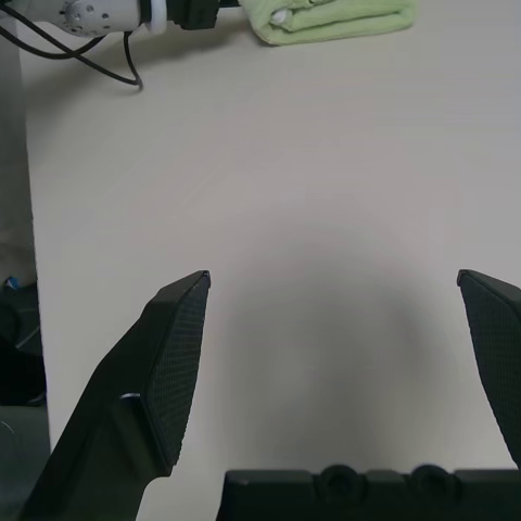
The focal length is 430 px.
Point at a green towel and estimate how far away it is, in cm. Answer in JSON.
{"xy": [281, 22], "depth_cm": 38.7}
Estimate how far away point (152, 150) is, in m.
0.331
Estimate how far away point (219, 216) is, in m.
0.278
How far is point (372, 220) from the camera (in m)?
0.255
